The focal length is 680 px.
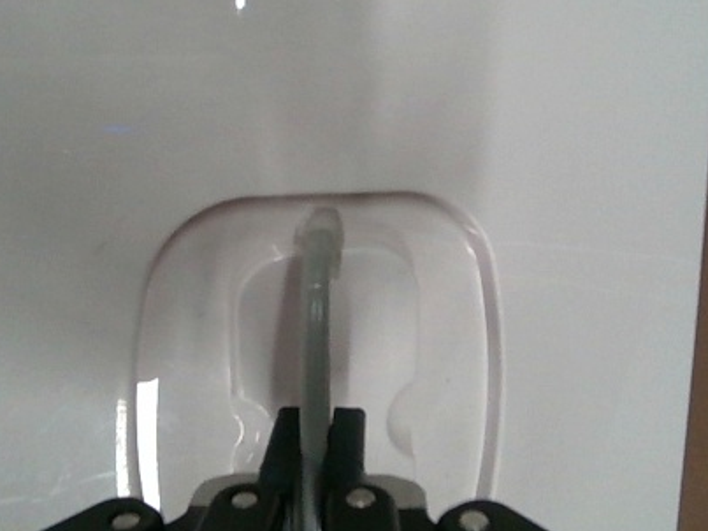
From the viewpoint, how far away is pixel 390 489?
0.442 ft

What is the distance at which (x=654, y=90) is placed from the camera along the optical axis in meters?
0.173

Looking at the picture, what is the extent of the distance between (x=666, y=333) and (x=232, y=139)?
0.131 m

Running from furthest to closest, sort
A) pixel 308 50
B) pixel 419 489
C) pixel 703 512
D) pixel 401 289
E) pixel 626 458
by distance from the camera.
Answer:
1. pixel 703 512
2. pixel 626 458
3. pixel 401 289
4. pixel 308 50
5. pixel 419 489

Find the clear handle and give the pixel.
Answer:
[318, 296]

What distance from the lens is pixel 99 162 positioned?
0.155 m

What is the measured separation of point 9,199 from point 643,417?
0.177 metres

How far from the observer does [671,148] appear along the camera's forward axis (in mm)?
178

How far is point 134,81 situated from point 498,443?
5.26 inches

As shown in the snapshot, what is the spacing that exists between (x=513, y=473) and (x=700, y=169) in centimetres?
9.8

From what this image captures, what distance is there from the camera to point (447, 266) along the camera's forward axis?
179 mm

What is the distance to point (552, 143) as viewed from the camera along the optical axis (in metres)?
0.174

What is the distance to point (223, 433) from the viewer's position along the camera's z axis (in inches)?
6.81

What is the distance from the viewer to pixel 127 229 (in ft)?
0.527

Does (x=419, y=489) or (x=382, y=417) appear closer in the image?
(x=419, y=489)

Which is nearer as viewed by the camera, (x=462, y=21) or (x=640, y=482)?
(x=462, y=21)

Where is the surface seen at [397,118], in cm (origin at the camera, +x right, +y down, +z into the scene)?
(1.1, -3.6, 16.4)

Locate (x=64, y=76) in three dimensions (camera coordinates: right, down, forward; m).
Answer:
(-0.064, -0.042, 0.148)
